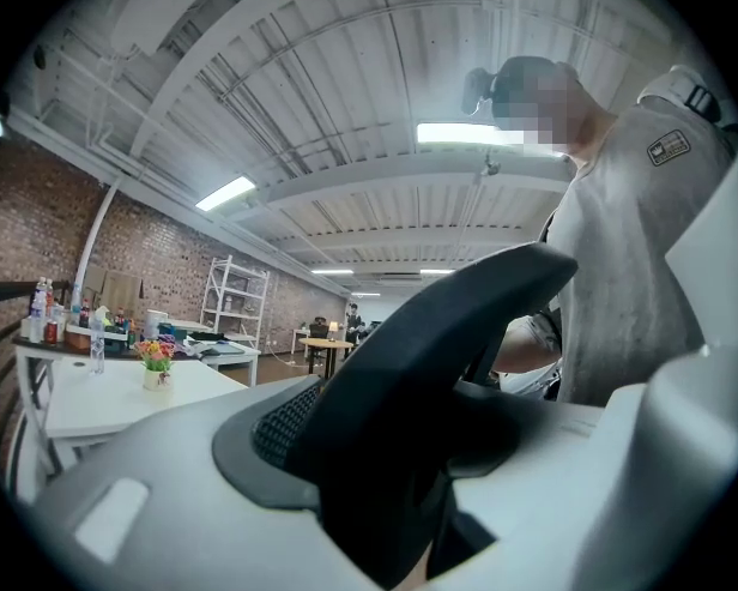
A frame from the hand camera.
Question: Measure the straight-line distance from the surface at 497,224 to the surface at 255,323.
Options: 2.9 m | 5.6 m | 1.5 m | 0.7 m
Answer: 5.6 m

Question: I want to know how far the surface at 256,248 is from the surface at 334,318.
Options: 1.9 m | 6.5 m | 2.8 m | 4.3 m
Answer: 2.8 m

Question: Compute the depth of the surface at 464,258 in camera coordinates.
Options: 2.1 m | 3.0 m | 4.4 m
Answer: 4.4 m

Question: For the log: distance between the surface at 344,205 and the surface at 264,197?
Options: 0.8 m | 1.3 m
Answer: 1.3 m

Question: Between the surface at 344,205 and the surface at 264,197, which is further from where the shot was taken?
Options: the surface at 344,205 | the surface at 264,197
Answer: the surface at 344,205

Question: Where along the depth axis is the surface at 334,318, counting from the camera?
Options: 5.3 m | 2.7 m
Answer: 5.3 m

